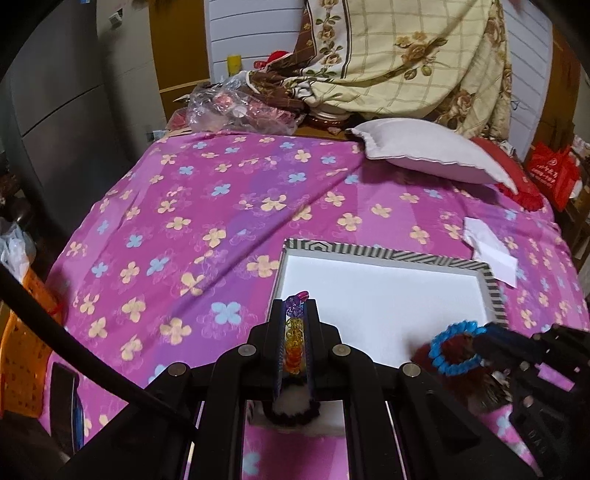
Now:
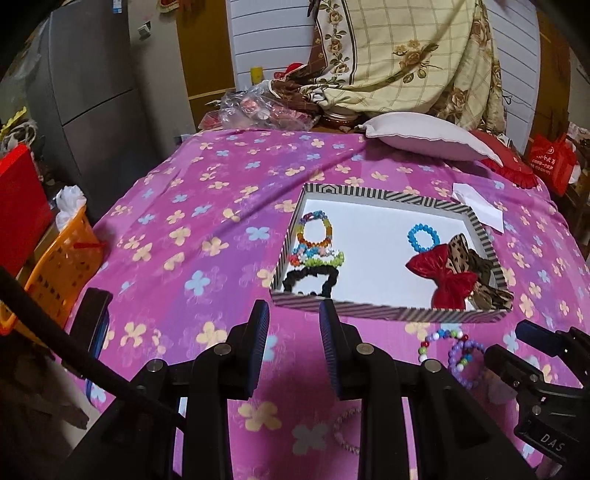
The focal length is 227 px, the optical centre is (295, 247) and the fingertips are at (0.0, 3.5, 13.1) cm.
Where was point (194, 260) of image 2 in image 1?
[154, 349]
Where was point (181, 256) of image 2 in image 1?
[138, 343]
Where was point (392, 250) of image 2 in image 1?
[397, 331]
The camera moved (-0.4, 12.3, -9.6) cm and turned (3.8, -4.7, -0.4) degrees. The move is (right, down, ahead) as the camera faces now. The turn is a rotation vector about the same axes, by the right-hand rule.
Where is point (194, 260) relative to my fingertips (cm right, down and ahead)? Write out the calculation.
Same point in image 1: (154, 349)
Lens distortion: too large to triangulate
Estimated depth ≈ 32.9 cm
Right of the camera ≈ -15.7 cm
Down from the camera ≈ 2.0 cm
Offset = (right, down, depth) - fingertips = (-15.7, 2.0, 32.9) - (0.0, 3.5, 13.1) = (-15.7, -1.5, 19.8) cm
Is that point where the fingertips would close? no
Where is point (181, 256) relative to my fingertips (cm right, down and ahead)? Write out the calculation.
Same point in image 1: (138, 343)
Lens distortion: too large to triangulate
Estimated depth ≈ 32.5 cm
Right of the camera ≈ -17.9 cm
Down from the camera ≈ 1.3 cm
Offset = (right, down, depth) - fingertips = (-17.9, 1.3, 32.5) - (0.0, 3.5, 13.1) = (-17.9, -2.2, 19.4) cm
Is that point where the fingertips would close? no
